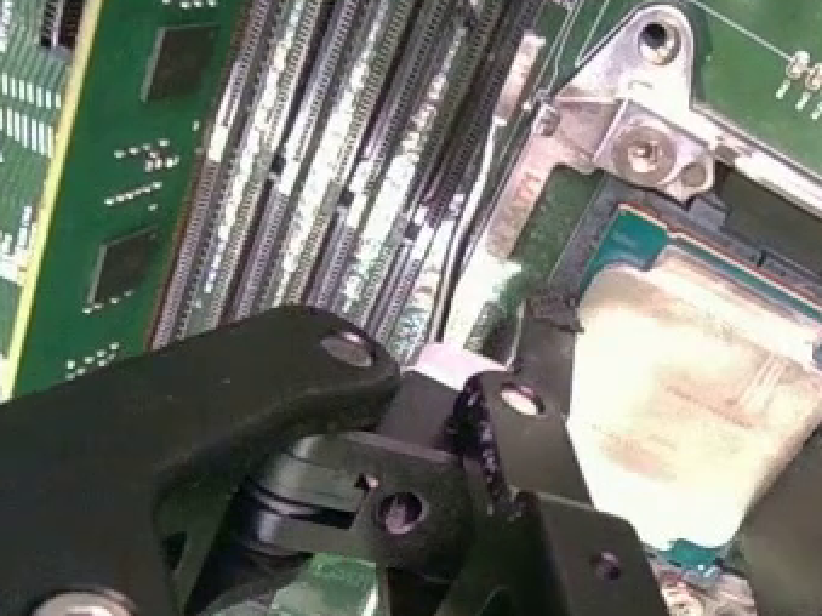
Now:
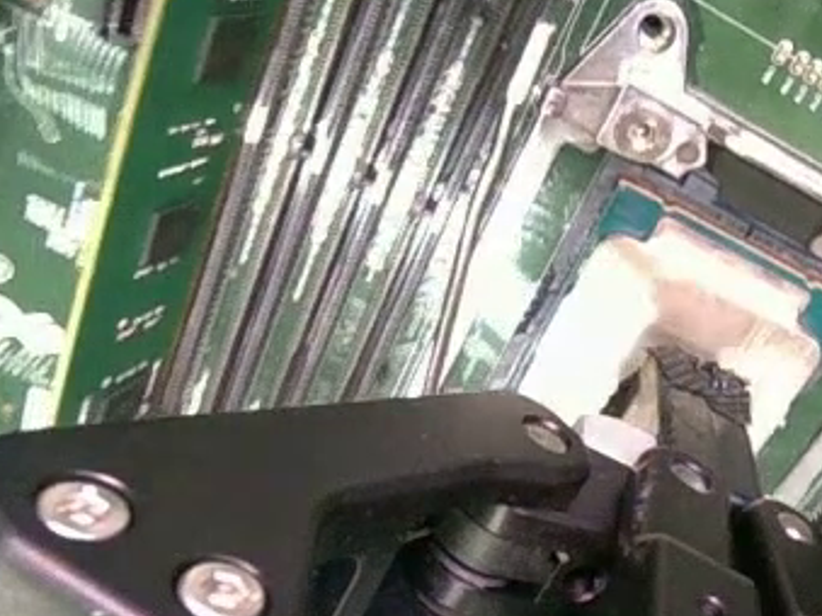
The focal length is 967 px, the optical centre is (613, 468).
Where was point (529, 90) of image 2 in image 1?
[519, 107]
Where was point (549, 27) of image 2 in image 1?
[539, 38]
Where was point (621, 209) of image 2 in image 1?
[621, 236]
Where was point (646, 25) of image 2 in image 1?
[647, 35]
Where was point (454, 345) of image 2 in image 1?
hidden
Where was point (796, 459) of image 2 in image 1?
hidden
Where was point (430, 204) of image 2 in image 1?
[411, 229]
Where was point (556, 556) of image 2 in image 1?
moved
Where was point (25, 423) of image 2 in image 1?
out of view
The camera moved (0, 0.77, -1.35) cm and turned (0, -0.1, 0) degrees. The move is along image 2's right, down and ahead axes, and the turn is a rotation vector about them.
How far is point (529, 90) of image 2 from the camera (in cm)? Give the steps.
Same point in image 1: (519, 107)
Lens distortion: small
Without the rotation = (519, 107) rotated by (0, 0.1, 0) degrees = (521, 107)
Parallax in y = 107 - 90 = 17 px
Pixels from centre = 107 - 468 = -361 px
Depth = (focal length · move down - pixels from centre · move ahead) / parallax = (967 · 0.77 - (-361) · (-1.35)) / 17 = (744.59 - 487.35) / 17 = 257.24 / 17 = 15.1 cm
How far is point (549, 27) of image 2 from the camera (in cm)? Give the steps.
Same point in image 1: (539, 38)
Lens distortion: small
Without the rotation = (539, 38) rotated by (0, 0.1, 0) degrees = (541, 38)
Parallax in y = 38 - 27 = 11 px
Pixels from centre = 38 - 468 = -430 px
Depth = (focal length · move down - pixels from centre · move ahead) / parallax = (967 · 0.77 - (-430) · (-1.35)) / 11 = (744.59 - 580.5) / 11 = 164.09 / 11 = 14.9 cm
